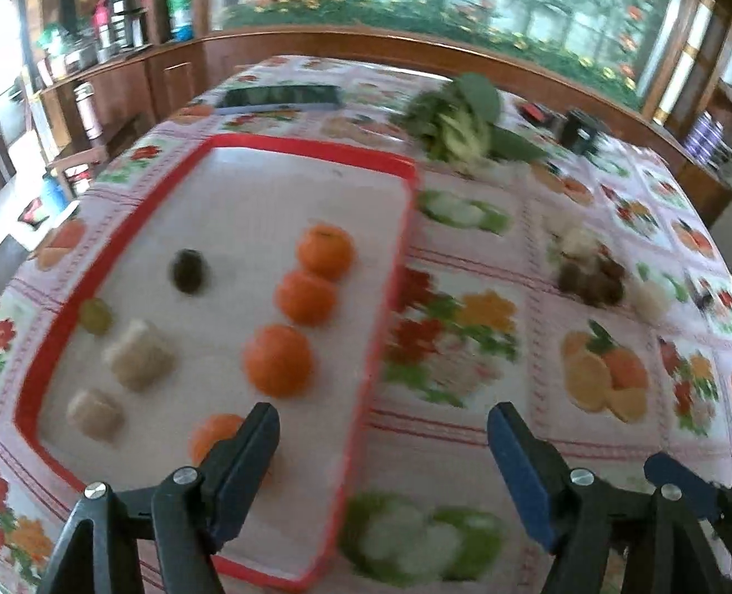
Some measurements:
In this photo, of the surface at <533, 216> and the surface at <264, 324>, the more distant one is the surface at <533, 216>.
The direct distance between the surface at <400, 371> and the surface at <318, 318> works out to 54 mm.
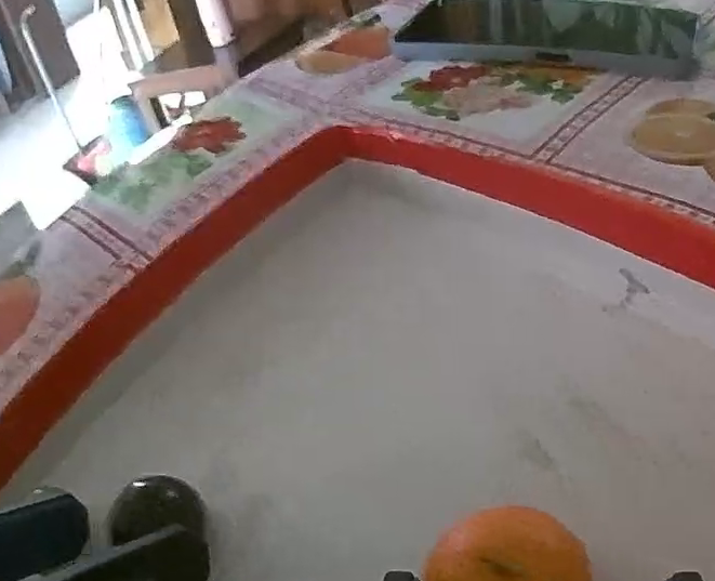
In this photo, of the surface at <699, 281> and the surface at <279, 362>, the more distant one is the surface at <279, 362>.
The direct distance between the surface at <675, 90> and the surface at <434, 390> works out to 204 mm.
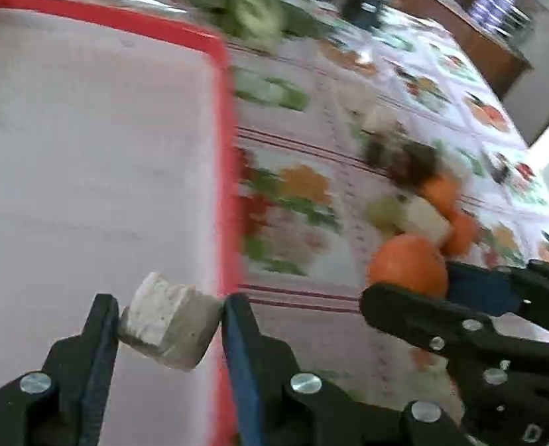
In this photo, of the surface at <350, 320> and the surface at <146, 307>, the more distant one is the surface at <350, 320>.
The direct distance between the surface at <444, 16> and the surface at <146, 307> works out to 1594 mm.
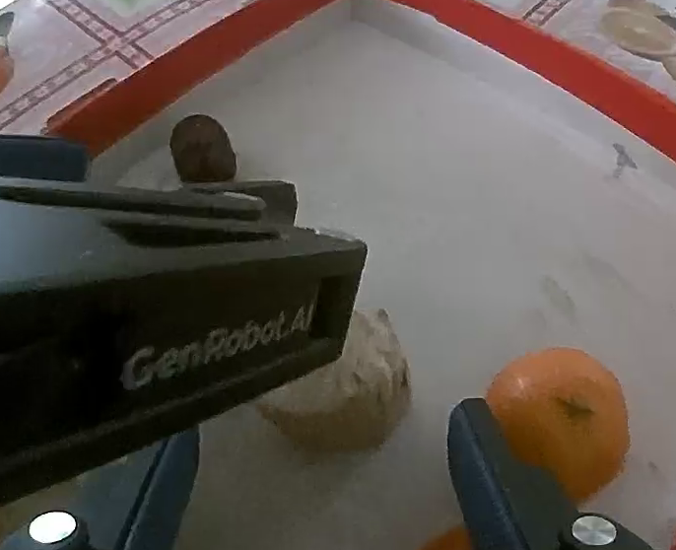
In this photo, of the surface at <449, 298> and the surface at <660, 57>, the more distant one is the surface at <660, 57>.
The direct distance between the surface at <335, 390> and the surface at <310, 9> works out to 160 mm.
